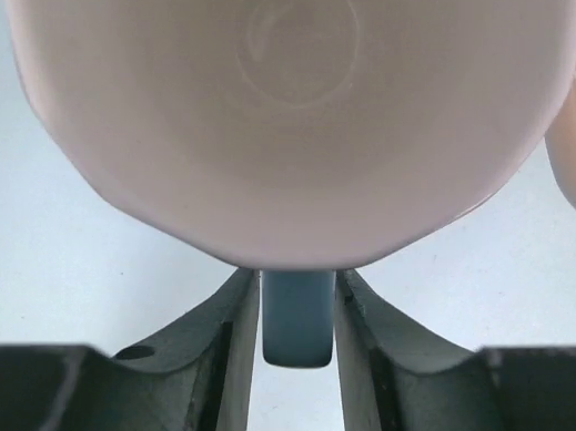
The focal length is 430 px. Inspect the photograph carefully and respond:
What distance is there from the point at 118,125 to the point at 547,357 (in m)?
0.064

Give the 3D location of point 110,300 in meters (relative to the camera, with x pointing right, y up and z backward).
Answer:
(-0.084, -0.041, -0.208)

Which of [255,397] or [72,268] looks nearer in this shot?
[72,268]

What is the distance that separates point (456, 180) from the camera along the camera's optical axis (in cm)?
7.0

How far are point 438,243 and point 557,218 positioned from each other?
54 millimetres

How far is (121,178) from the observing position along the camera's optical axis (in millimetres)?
68

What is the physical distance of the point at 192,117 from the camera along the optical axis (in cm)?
7.5

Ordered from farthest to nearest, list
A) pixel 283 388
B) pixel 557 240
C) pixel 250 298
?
pixel 283 388 > pixel 557 240 > pixel 250 298

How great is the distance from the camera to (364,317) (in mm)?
93

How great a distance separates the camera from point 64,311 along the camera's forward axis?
210 millimetres

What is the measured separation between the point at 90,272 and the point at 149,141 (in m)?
0.153

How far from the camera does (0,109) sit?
175 mm

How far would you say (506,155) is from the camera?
68 mm

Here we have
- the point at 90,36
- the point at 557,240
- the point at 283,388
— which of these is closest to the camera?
the point at 90,36

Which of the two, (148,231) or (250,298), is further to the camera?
(148,231)

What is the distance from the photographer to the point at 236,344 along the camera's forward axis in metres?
0.097

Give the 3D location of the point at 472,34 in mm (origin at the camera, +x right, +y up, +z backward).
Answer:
(29, 29, -68)

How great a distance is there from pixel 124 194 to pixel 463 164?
0.055m

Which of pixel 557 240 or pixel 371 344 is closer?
pixel 371 344

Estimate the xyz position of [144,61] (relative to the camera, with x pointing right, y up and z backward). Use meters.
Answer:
(-0.023, 0.025, -0.071)

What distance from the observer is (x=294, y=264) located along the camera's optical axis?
0.076 m

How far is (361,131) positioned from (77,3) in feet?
0.161
